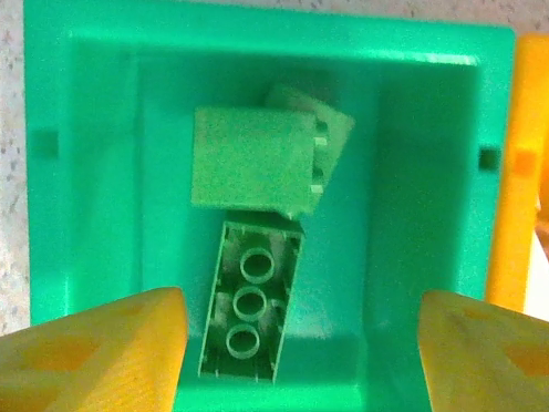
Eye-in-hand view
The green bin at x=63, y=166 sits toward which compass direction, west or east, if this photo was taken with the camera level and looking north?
West.
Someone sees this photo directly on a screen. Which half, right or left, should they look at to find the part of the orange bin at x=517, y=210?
Right.
